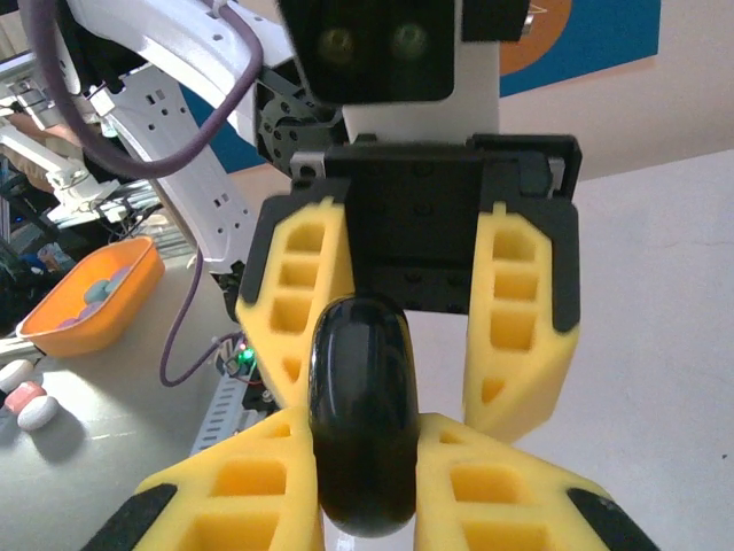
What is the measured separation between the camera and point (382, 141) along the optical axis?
0.514 feet

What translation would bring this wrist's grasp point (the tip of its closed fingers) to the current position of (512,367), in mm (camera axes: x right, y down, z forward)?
(34, -12, 13)

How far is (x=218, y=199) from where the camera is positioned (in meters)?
0.427

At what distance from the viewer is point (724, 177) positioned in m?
0.562

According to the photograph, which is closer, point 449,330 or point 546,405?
point 546,405

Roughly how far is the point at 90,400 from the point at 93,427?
0.200 feet

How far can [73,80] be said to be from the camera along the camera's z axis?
335mm

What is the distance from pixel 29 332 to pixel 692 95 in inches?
41.47

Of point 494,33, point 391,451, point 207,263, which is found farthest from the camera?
point 207,263

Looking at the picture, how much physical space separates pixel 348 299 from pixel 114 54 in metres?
0.364

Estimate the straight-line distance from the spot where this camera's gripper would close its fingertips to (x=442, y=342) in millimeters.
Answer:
412

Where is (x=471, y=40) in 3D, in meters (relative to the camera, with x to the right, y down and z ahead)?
(0.028, -0.060, 0.115)

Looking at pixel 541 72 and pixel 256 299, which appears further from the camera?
pixel 541 72

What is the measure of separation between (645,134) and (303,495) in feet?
2.589

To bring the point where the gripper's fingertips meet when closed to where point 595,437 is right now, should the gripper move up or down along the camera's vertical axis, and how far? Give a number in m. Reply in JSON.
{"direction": "down", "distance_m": 0.099}

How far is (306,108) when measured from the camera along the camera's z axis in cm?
24.6

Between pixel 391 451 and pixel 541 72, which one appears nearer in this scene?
pixel 391 451

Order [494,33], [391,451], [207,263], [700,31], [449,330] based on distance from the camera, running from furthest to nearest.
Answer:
1. [700,31]
2. [449,330]
3. [207,263]
4. [494,33]
5. [391,451]

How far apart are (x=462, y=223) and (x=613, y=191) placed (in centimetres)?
56.3

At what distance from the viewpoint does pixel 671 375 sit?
0.382m

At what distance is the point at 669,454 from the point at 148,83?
50.4 centimetres

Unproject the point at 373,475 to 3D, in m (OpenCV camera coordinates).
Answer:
(0.002, 0.033, 0.074)

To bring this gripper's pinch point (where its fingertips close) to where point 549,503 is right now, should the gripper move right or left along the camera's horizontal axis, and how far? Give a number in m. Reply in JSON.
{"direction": "right", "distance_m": 0.023}

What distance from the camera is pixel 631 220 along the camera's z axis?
552mm

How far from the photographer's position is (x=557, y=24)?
59.5 centimetres

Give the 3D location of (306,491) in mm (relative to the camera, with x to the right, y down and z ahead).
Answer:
(-8, 30, 62)

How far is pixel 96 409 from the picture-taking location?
589 millimetres
